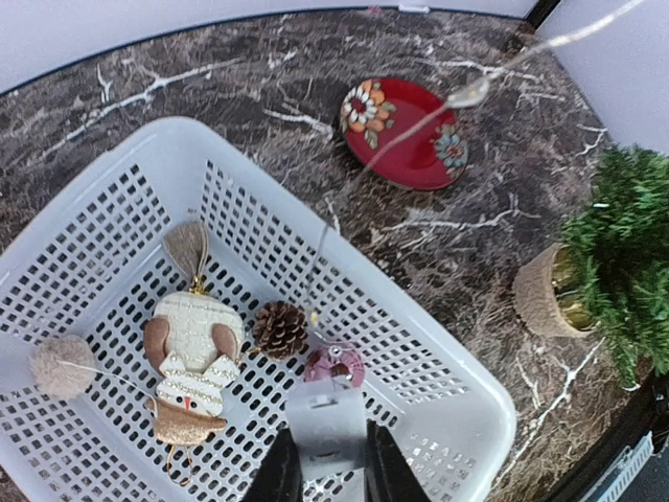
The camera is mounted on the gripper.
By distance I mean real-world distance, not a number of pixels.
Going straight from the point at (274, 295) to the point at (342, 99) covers 24 cm.
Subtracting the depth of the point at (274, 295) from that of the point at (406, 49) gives 15 cm.
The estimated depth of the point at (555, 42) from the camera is 62 cm.
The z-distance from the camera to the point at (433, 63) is 46 cm.
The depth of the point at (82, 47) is 35 cm.
